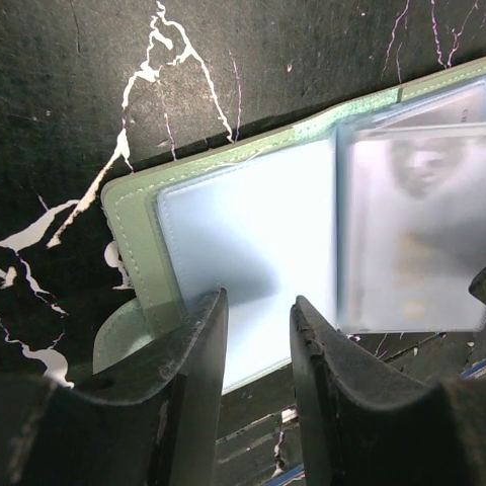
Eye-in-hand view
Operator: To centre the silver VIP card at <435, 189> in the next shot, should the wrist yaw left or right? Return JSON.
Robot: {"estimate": "right"}
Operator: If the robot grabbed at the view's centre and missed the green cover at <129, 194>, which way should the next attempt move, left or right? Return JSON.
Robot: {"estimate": "left"}
